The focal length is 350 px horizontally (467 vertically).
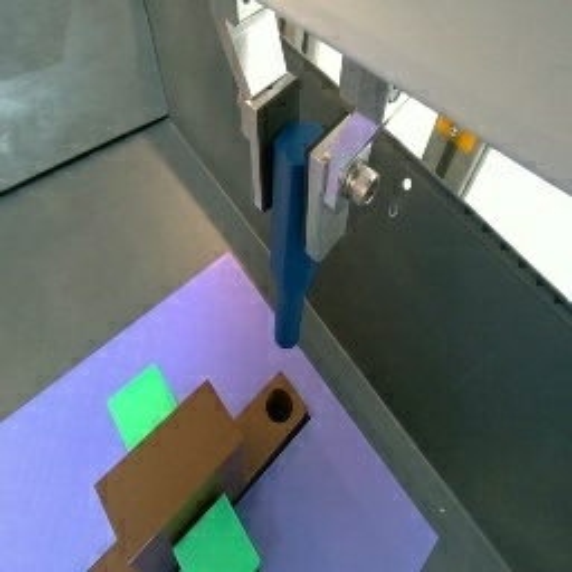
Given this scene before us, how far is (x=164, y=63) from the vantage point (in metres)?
0.450

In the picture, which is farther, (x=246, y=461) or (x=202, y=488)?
(x=246, y=461)

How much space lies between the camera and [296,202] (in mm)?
138

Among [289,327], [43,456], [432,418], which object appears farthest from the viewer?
[432,418]

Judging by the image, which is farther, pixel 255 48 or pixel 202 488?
pixel 202 488

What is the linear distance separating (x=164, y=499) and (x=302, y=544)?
0.351 feet

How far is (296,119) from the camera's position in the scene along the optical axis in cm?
14.2

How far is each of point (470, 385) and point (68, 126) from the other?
0.470 metres

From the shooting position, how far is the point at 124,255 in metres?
0.366

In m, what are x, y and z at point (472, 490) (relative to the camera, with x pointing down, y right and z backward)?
(0.124, 0.155, -0.278)

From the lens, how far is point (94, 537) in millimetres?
206

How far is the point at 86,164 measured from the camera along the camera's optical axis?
42.0cm

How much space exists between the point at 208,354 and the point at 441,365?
183 millimetres

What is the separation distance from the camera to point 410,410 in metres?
0.305

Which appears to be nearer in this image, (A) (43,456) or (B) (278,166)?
(B) (278,166)

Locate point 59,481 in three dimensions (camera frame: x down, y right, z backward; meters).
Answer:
(0.093, -0.139, -0.218)

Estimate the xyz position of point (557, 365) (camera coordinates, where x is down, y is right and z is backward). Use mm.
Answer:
(38, 175, -217)

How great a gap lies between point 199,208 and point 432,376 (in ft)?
0.914

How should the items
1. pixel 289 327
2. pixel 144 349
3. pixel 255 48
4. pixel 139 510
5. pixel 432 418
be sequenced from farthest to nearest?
pixel 432 418
pixel 144 349
pixel 289 327
pixel 139 510
pixel 255 48

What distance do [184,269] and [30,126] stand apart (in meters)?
0.224

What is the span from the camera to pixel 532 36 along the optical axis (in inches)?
2.14

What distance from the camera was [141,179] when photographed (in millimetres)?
418

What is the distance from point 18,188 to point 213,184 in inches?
8.56
